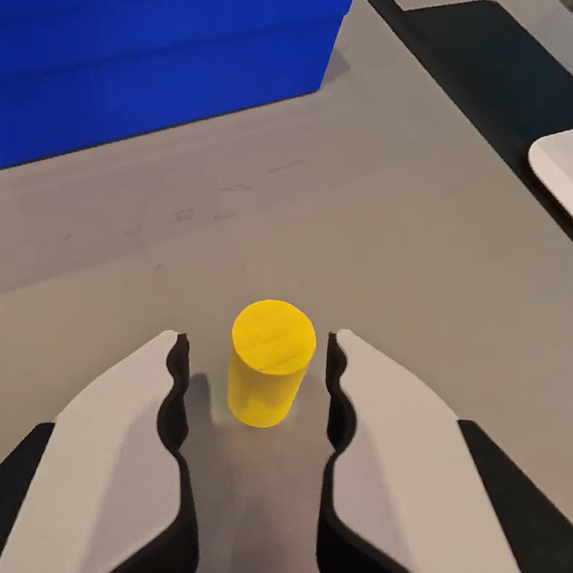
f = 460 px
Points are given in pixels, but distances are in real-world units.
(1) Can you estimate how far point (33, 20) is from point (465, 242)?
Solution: 24.4 centimeters
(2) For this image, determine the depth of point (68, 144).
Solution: 27.3 centimeters
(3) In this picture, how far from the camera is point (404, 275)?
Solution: 26.4 centimeters
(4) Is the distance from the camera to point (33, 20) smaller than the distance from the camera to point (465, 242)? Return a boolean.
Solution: True
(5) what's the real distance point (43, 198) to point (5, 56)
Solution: 6.6 centimeters
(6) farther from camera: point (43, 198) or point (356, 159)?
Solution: Point (356, 159)
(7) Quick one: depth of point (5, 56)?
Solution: 21.9 centimeters
